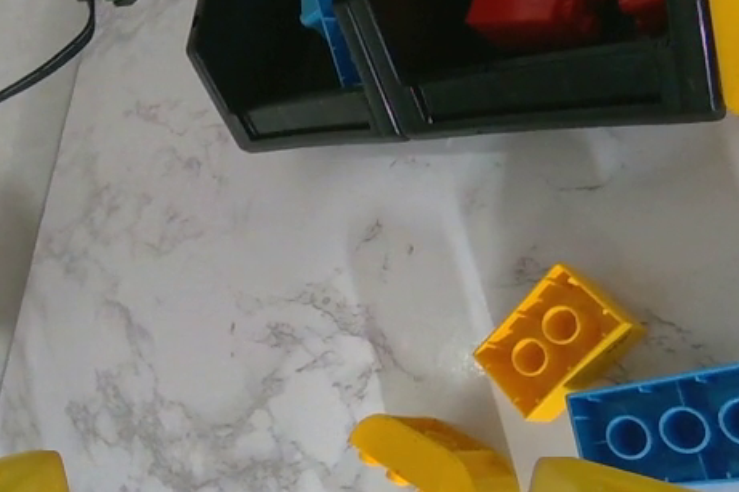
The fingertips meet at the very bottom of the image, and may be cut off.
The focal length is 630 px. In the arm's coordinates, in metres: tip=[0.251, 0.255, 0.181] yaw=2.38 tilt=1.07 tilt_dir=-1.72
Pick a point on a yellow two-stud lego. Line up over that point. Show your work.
Yellow two-stud lego: pixel (558, 340)
Going straight down, the gripper lands at: (682, 489)
Offset right in the picture ≈ -0.022 m
Offset up in the picture ≈ 0.048 m
Picture right, in the arm's axes = (cos(yaw), sin(yaw)) = (cos(2.38), sin(2.38)) = (-0.724, 0.690)
Picture up, in the arm's axes = (-sin(yaw), cos(yaw)) = (-0.690, -0.724)
Move = offset right × picture right + offset up × picture up = -0.022 × (-0.724, 0.690) + 0.048 × (-0.690, -0.724) = (-0.017, -0.050) m
New position = tip + move = (0.251, 0.255) + (-0.017, -0.050) = (0.234, 0.205) m
Length of the move = √((-0.017)² + (-0.050)²) = 0.053 m
Lined up already (within 0.02 m)? 0.053 ≥ 0.02, so no
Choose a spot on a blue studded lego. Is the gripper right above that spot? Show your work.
Blue studded lego: pixel (688, 436)
Going straight down, the gripper lands at: (682, 489)
Offset right in the picture ≈ 0.011 m
Offset up in the picture ≈ 0.015 m
Picture right, in the arm's axes = (cos(yaw), sin(yaw)) = (cos(2.38), sin(2.38)) = (-0.724, 0.690)
Picture up, in the arm's axes = (-sin(yaw), cos(yaw)) = (-0.690, -0.724)
Move = offset right × picture right + offset up × picture up = 0.011 × (-0.724, 0.690) + 0.015 × (-0.690, -0.724) = (-0.018, -0.003) m
New position = tip + move = (0.251, 0.255) + (-0.018, -0.003) = (0.233, 0.252) m
Length of the move = √((-0.018)² + (-0.003)²) = 0.018 m
Lined up (within 0.02 m)? 0.018 < 0.02, so yes
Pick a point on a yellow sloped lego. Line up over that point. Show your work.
Yellow sloped lego: pixel (435, 468)
Going straight down, the gripper lands at: (682, 489)
Offset right in the picture ≈ -0.070 m
Offset up in the picture ≈ 0.007 m
Picture right, in the arm's axes = (cos(yaw), sin(yaw)) = (cos(2.38), sin(2.38)) = (-0.724, 0.690)
Picture up, in the arm's axes = (-sin(yaw), cos(yaw)) = (-0.690, -0.724)
Move = offset right × picture right + offset up × picture up = -0.070 × (-0.724, 0.690) + 0.007 × (-0.690, -0.724) = (0.046, -0.053) m
New position = tip + move = (0.251, 0.255) + (0.046, -0.053) = (0.297, 0.202) m
Length of the move = √(0.046² + (-0.053)²) = 0.070 m
Lined up already (within 0.02 m)? 0.070 ≥ 0.02, so no
